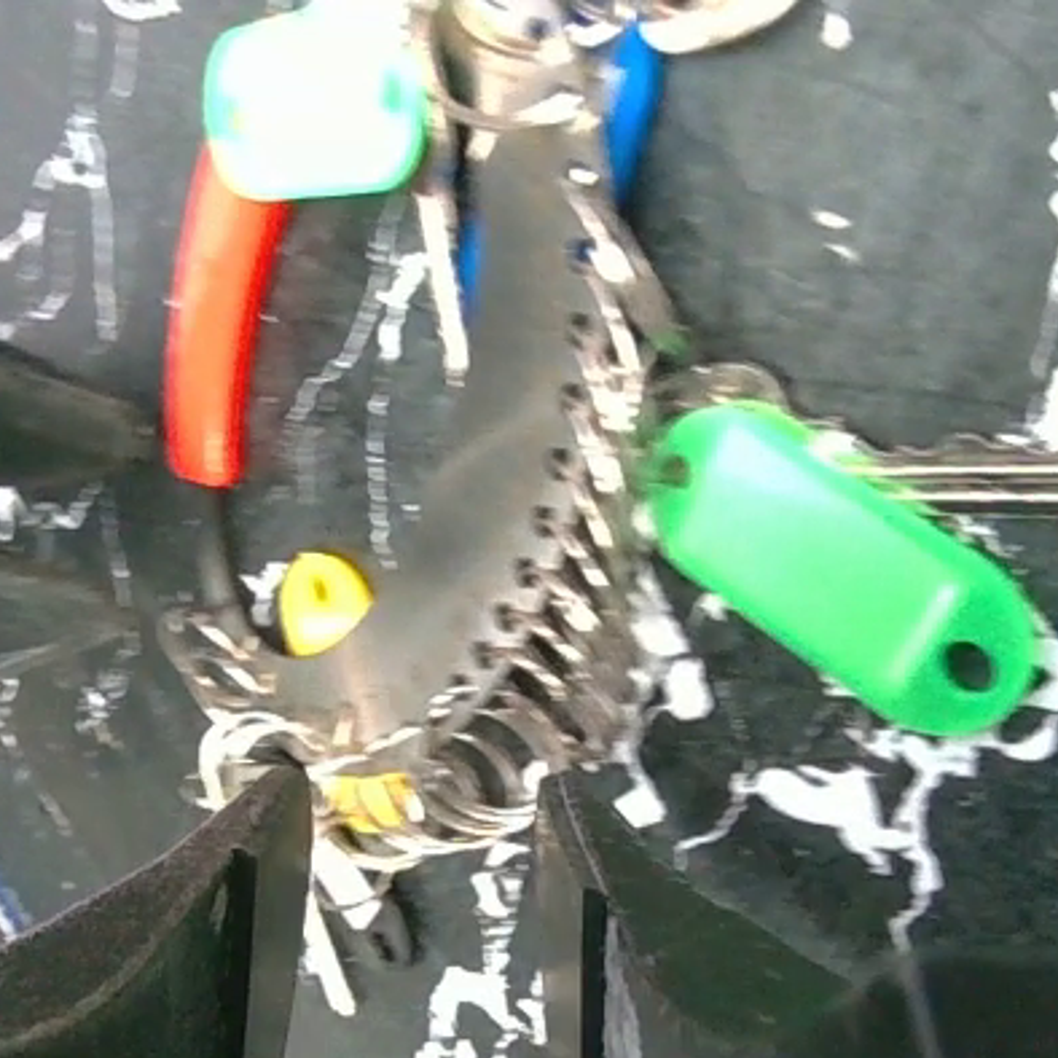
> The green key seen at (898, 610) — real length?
~49 mm
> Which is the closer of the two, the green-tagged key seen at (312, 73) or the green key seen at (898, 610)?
The green key
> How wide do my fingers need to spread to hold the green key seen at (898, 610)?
~21 mm
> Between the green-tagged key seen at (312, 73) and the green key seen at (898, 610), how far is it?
~99 mm
